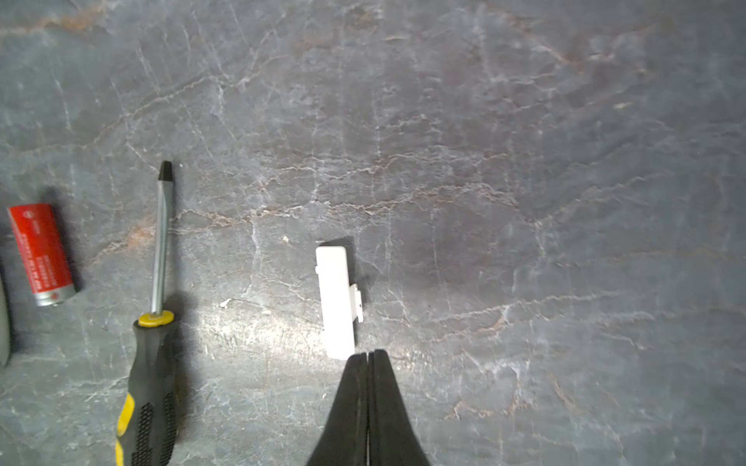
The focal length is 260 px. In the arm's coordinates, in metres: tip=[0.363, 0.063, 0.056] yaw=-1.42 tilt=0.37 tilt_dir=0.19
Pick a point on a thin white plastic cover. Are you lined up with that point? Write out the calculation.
Thin white plastic cover: pixel (340, 296)
Going straight down, the gripper lands at: (370, 318)
Gap right in the picture ~ -0.015 m
Gap up in the picture ~ 0.012 m
Picture right, in the arm's axes = (cos(yaw), sin(yaw)) = (cos(-1.42), sin(-1.42)) = (0.150, -0.989)
Picture up, in the arm's axes = (-sin(yaw), cos(yaw)) = (0.989, 0.150)
Move = gap right * picture right + gap up * picture up = -0.015 * (0.150, -0.989) + 0.012 * (0.989, 0.150) = (0.010, 0.017) m
Goal = tip + move = (0.363, 0.063) + (0.010, 0.017) = (0.373, 0.080) m
Distance to move = sqrt(0.010**2 + 0.017**2) = 0.01972 m
Lined up (within 0.02 m)? 0.01972 < 0.02, so yes
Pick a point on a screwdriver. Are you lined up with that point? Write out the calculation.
Screwdriver: pixel (146, 426)
Going straight down, the gripper lands at: (370, 318)
Gap right in the picture ~ -0.108 m
Gap up in the picture ~ -0.044 m
Picture right, in the arm's axes = (cos(yaw), sin(yaw)) = (cos(-1.42), sin(-1.42)) = (0.150, -0.989)
Picture up, in the arm's axes = (-sin(yaw), cos(yaw)) = (0.989, 0.150)
Move = gap right * picture right + gap up * picture up = -0.108 * (0.150, -0.989) + (-0.044) * (0.989, 0.150) = (-0.060, 0.100) m
Goal = tip + move = (0.363, 0.063) + (-0.060, 0.100) = (0.303, 0.163) m
Distance to move = sqrt((-0.060)**2 + 0.100**2) = 0.117 m
Lined up (within 0.02 m)? 0.117 >= 0.02, so no
